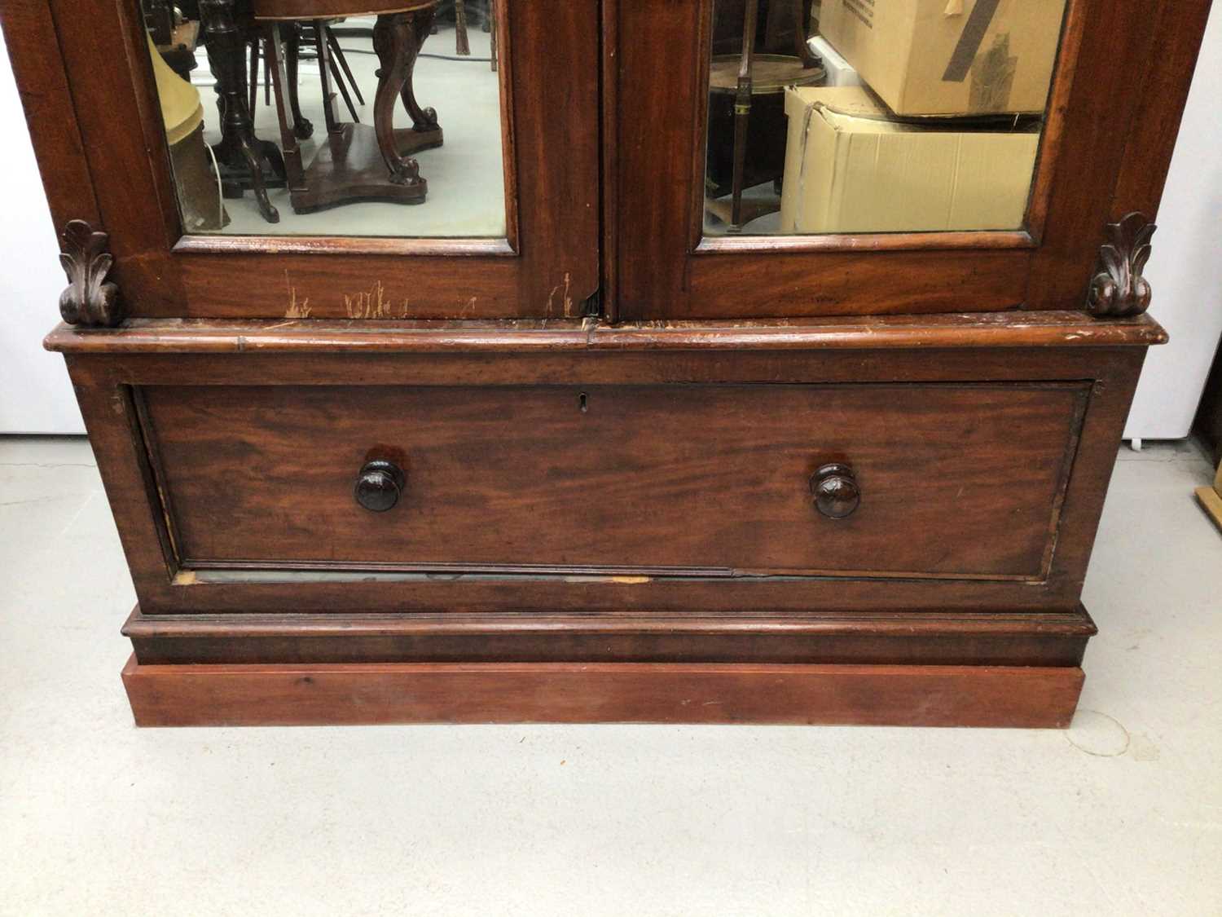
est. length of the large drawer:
1.07 meters
